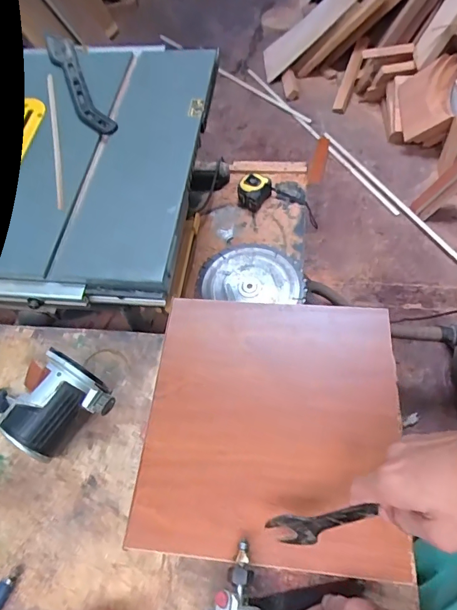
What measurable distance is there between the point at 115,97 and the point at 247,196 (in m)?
0.366

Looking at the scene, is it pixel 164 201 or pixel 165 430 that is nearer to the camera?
pixel 165 430

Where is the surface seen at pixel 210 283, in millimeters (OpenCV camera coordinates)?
(-40, -49, 941)

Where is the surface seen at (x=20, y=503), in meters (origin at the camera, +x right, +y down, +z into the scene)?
(-0.229, 0.218, 0.467)

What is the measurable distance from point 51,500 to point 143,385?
15.7cm

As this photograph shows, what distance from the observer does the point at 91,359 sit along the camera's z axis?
555mm

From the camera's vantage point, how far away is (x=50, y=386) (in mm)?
458

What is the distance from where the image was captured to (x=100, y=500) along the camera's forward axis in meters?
0.463

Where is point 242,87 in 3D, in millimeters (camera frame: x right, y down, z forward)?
(69, -1094, 2144)

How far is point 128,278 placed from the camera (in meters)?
0.596

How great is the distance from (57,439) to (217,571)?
8.33 inches

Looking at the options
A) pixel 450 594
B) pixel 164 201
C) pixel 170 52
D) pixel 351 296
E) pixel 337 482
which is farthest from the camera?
pixel 351 296

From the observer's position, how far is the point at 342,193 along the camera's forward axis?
1.779m

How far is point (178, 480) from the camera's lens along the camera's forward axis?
45.1 cm

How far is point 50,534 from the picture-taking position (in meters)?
0.450

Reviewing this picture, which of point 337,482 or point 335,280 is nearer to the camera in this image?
point 337,482

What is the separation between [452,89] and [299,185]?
104.3 centimetres

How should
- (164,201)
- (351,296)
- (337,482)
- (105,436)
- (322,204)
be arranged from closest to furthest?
(337,482) → (105,436) → (164,201) → (351,296) → (322,204)

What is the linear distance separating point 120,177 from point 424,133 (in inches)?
58.47

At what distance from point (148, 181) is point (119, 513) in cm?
51.3

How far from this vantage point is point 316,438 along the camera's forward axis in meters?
0.464

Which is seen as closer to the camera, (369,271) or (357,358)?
(357,358)

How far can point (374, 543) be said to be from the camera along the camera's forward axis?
1.342 ft
